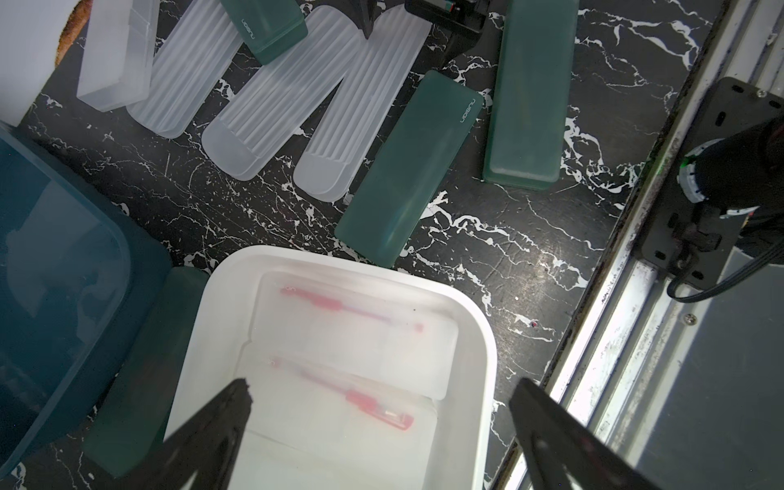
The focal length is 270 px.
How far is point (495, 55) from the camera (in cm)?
31.4
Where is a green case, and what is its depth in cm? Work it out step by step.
Pixel: (415, 157)
Edge pixels: (360, 253), (457, 83)
Apparent size = sqrt((457 - 360)**2 + (253 - 83)**2) = 196 px
Actual size ~ 19.3 cm
Distance = focal length * actual size / apparent size = 270 * 19.3 / 196 = 26.6 cm
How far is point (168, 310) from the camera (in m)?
0.285
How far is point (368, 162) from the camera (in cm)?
30.9
